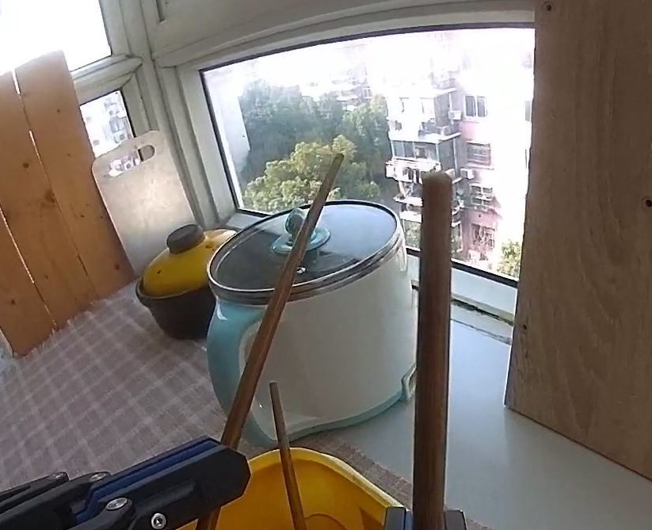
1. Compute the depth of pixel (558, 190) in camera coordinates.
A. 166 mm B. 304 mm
B. 304 mm
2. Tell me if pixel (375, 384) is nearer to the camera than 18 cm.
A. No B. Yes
A. No
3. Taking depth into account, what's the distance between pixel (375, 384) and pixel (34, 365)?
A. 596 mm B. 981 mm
A. 596 mm
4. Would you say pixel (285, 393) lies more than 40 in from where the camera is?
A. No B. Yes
A. No
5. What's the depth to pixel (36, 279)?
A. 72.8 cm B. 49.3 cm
A. 72.8 cm
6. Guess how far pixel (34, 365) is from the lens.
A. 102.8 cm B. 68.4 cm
B. 68.4 cm
